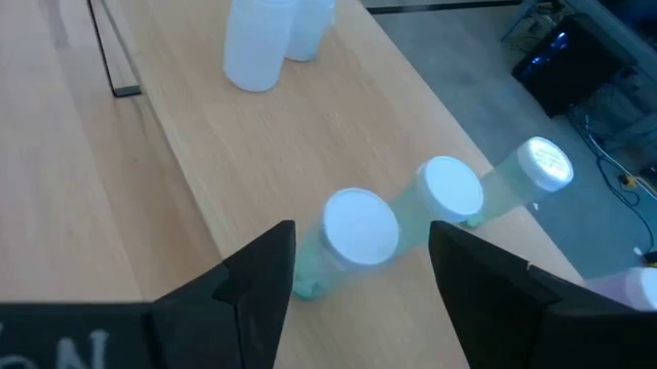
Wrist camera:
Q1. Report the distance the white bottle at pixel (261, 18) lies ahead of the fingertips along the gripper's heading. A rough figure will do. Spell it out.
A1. eight centimetres

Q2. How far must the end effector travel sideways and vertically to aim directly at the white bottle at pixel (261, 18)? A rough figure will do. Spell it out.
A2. left: four centimetres and up: seven centimetres

